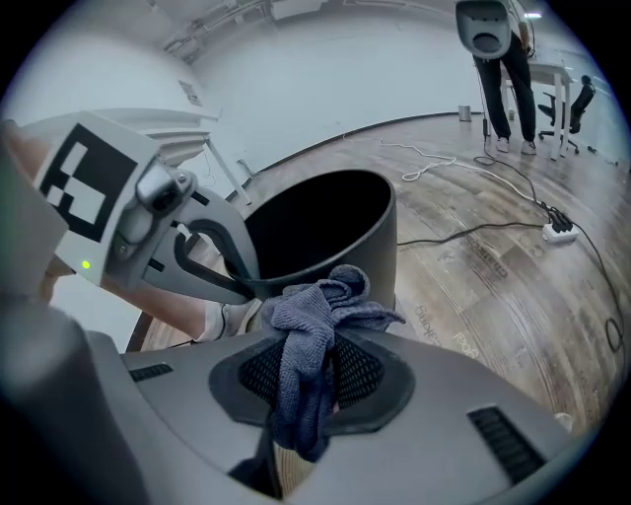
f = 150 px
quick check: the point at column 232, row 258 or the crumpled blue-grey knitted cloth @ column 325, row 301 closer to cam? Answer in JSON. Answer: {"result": "crumpled blue-grey knitted cloth @ column 325, row 301"}
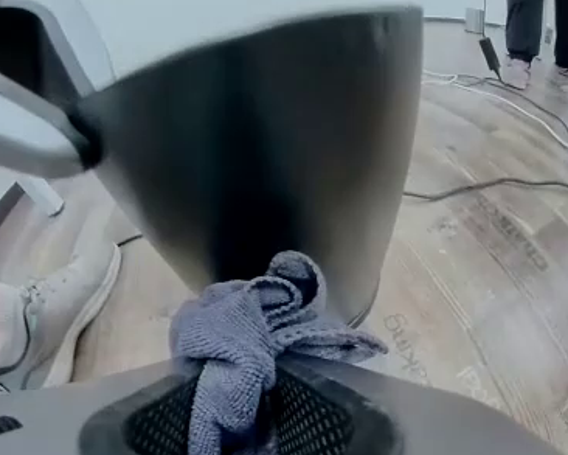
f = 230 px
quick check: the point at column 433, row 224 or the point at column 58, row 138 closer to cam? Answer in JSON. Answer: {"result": "point at column 58, row 138"}
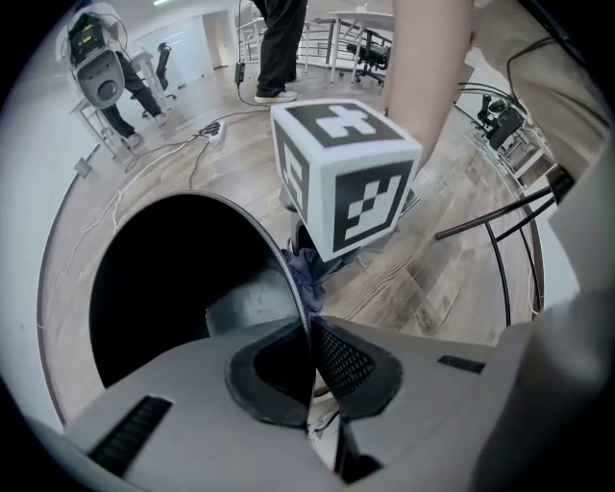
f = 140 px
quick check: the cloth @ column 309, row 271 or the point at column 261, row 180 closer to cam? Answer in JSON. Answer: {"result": "cloth @ column 309, row 271"}
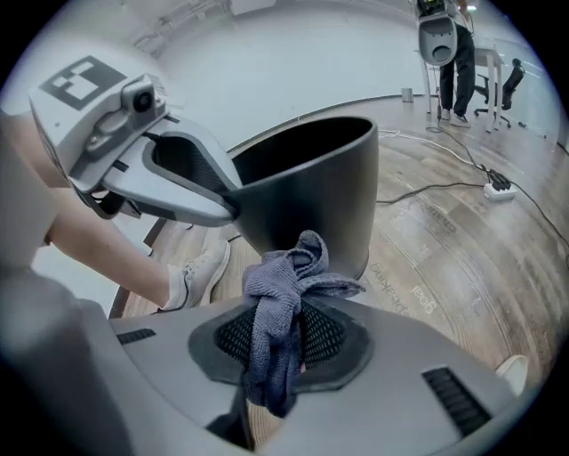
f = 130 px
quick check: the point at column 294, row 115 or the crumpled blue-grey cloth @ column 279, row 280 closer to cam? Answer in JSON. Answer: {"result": "crumpled blue-grey cloth @ column 279, row 280"}
